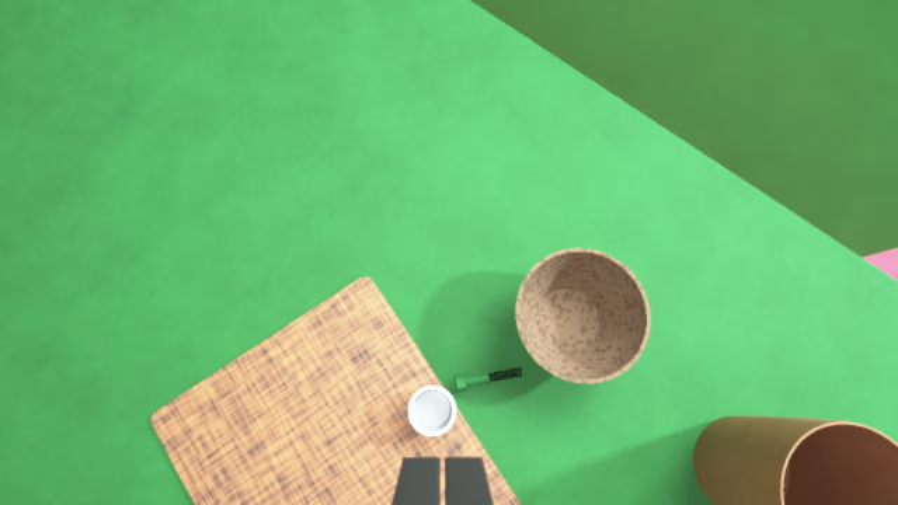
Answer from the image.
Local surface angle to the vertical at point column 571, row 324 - 90 degrees
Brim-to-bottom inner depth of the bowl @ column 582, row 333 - 45 mm
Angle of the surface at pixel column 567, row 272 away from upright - 29 degrees
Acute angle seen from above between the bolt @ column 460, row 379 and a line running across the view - 10 degrees
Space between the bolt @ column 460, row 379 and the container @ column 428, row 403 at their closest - 7 mm
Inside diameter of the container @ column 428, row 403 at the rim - 30 mm
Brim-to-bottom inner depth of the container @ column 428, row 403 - 19 mm
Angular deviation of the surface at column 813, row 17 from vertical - 0 degrees
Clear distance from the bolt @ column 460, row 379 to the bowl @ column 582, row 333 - 21 mm
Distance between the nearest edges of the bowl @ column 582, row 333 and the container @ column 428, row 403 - 66 mm
